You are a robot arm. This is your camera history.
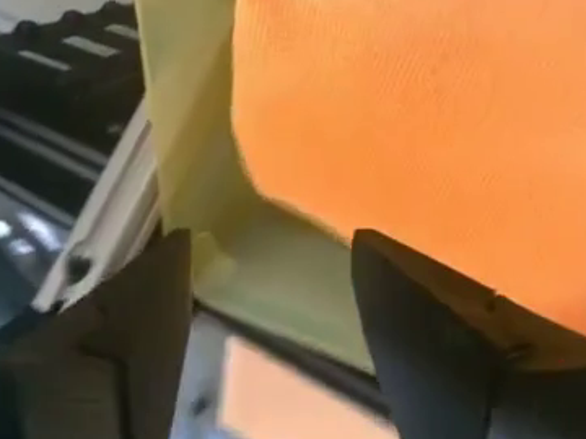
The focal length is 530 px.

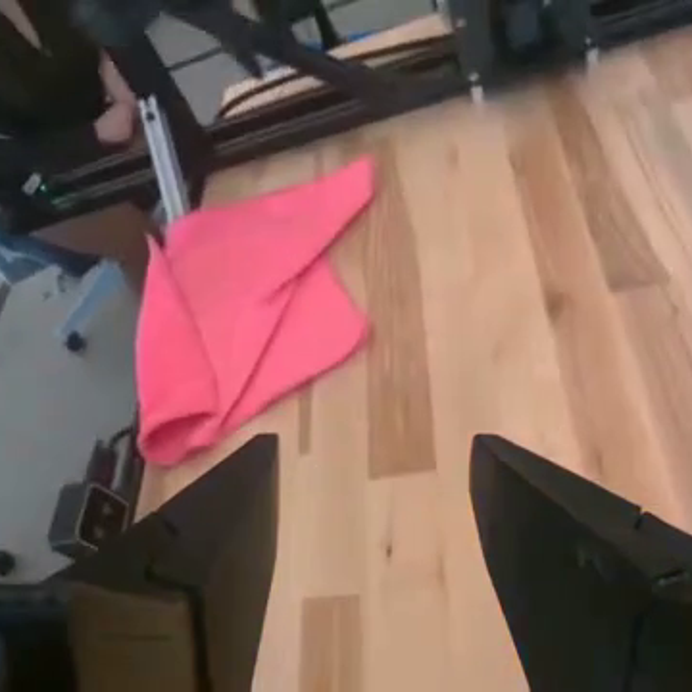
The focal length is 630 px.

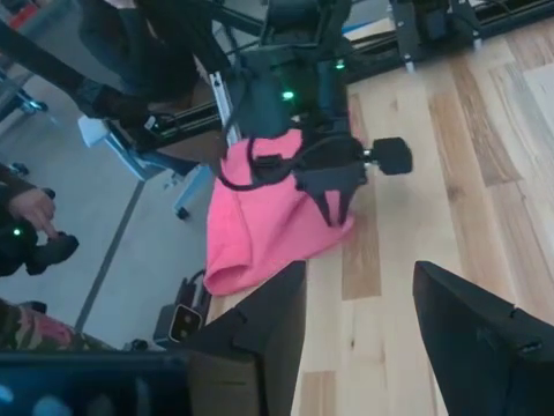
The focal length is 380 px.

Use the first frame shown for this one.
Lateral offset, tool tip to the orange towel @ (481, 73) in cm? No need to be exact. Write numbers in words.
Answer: Right by seven centimetres
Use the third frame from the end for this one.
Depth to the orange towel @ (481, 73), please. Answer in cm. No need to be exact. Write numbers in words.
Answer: Seventeen centimetres
